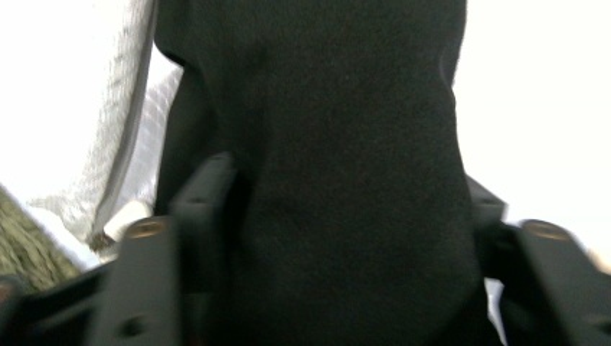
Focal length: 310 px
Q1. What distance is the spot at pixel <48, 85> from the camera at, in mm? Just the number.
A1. 155

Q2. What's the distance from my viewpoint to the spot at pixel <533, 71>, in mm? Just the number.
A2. 165

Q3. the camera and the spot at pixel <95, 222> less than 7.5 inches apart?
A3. yes

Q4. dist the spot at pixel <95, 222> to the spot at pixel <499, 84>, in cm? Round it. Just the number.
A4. 20

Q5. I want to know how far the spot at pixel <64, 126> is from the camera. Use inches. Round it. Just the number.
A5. 6

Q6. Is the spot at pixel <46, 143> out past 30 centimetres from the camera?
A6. no

